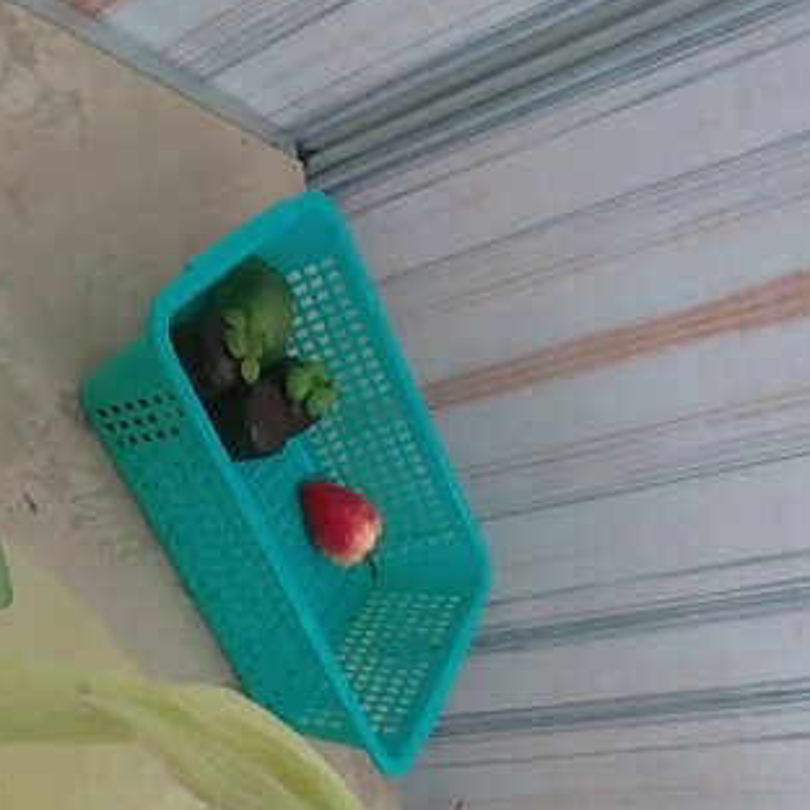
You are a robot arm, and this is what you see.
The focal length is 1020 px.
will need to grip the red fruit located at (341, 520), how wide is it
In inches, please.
around 2.4 inches
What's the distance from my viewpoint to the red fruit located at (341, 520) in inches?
around 31.3 inches
